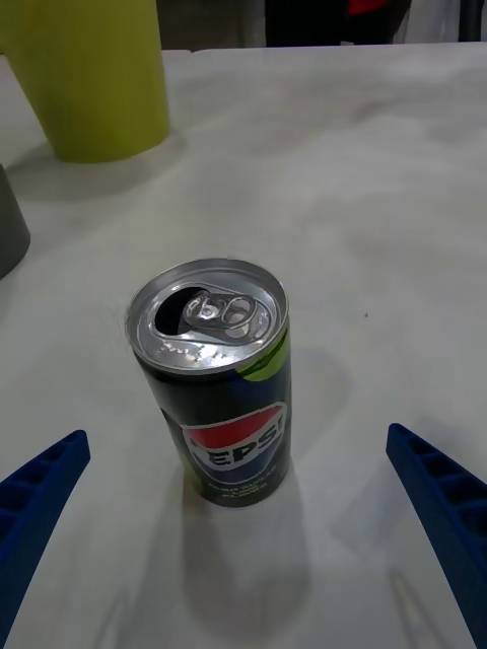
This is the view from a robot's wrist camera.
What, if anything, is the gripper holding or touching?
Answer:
Nothing
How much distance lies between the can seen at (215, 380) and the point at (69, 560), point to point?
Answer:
128mm
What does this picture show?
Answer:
An opened Pepsi can stands on a pale surface between two blue gripper fingers, with a yellow-green container and part of a gray object behind it.
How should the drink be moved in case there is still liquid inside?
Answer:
Keep it upright and grip gently
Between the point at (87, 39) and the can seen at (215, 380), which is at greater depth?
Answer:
the point at (87, 39)
